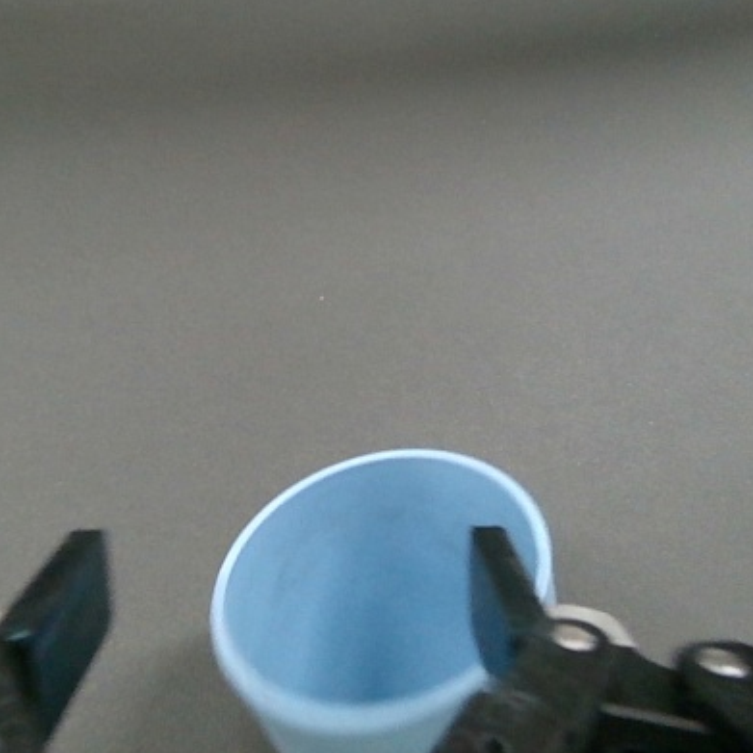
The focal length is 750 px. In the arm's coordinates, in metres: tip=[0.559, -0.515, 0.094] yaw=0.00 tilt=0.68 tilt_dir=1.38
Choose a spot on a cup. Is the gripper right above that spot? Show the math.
Cup: pixel (341, 609)
Where the gripper would land: (279, 615)
Offset right in the picture ≈ 0.018 m
Offset up in the picture ≈ 0.004 m
Picture right, in the arm's axes = (cos(yaw), sin(yaw)) = (cos(0.00), sin(0.00)) = (1.000, 0.000)
Picture up, in the arm's axes = (-sin(yaw), cos(yaw)) = (0.000, 1.000)
Move = offset right × picture right + offset up × picture up = 0.018 × (1.000, 0.000) + 0.004 × (0.000, 1.000) = (0.018, 0.004) m
New position = tip + move = (0.559, -0.515) + (0.018, 0.004) = (0.577, -0.511) m
Length of the move = √(0.018² + 0.004²) = 0.018 m
Lined up (within 0.02 m)? 0.018 < 0.02, so yes
